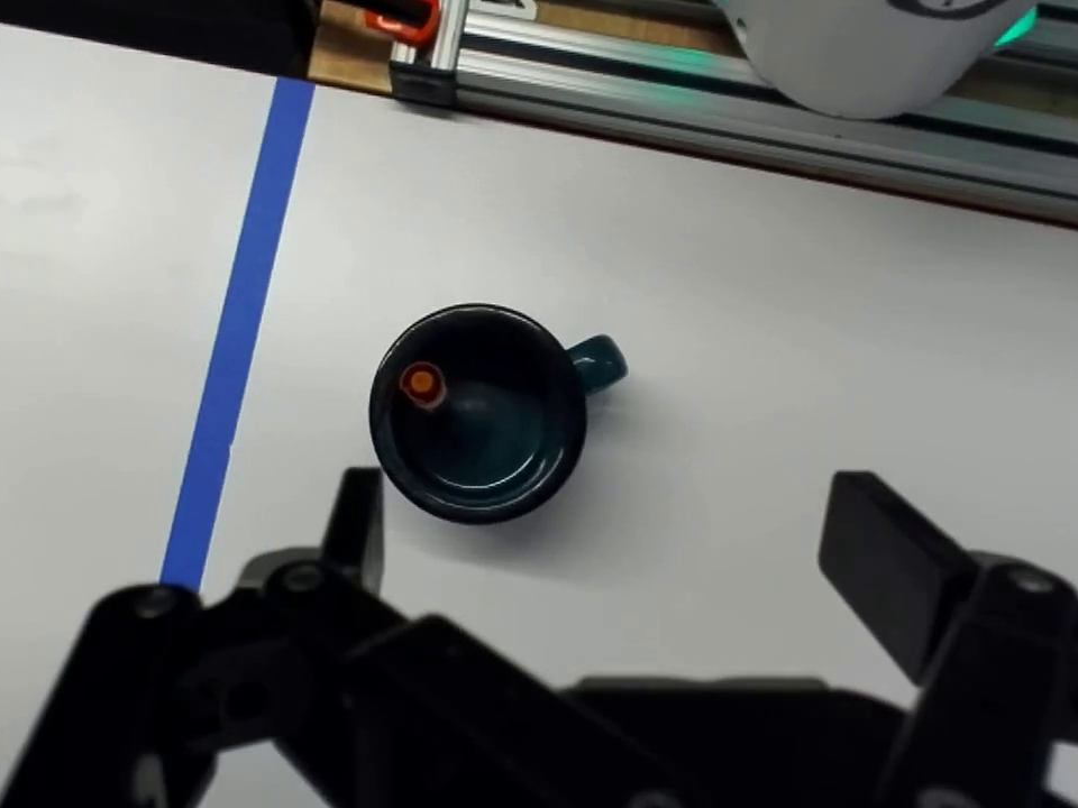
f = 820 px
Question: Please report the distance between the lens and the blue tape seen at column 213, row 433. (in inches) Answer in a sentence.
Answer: The distance between the lens and the blue tape seen at column 213, row 433 is 18.8 inches.

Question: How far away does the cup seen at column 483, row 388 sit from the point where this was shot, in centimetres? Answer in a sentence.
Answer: In camera coordinates, the cup seen at column 483, row 388 has a depth of 46.6 centimetres.

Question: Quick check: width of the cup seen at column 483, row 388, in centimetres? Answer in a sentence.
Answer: In reality, the cup seen at column 483, row 388 is 10.1 centimetres wide.

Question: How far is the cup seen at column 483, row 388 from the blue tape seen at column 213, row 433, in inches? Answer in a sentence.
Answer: From the cup seen at column 483, row 388 to the blue tape seen at column 213, row 433 it is 6.2 inches.

